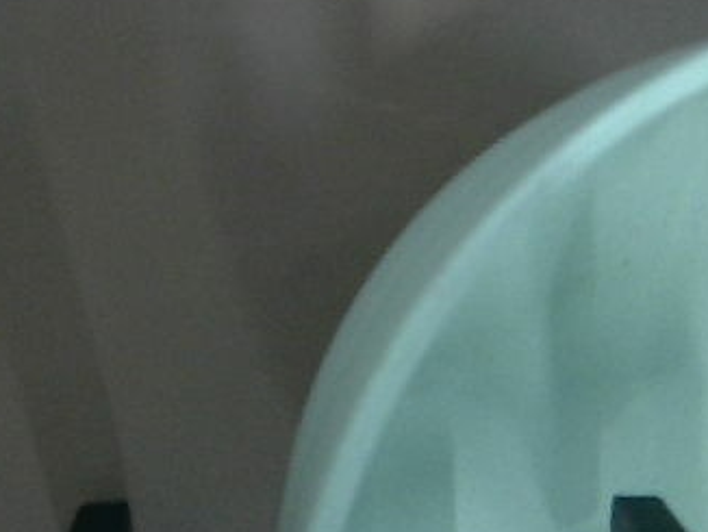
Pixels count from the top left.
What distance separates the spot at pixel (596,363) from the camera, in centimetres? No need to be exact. around 16 cm
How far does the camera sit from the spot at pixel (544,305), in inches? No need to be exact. around 6 in
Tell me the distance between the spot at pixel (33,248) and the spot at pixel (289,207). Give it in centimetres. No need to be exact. around 4 cm
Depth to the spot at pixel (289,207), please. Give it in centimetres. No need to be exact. around 15 cm
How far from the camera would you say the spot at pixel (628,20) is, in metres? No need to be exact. around 0.16 m
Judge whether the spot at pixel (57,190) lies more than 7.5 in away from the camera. no
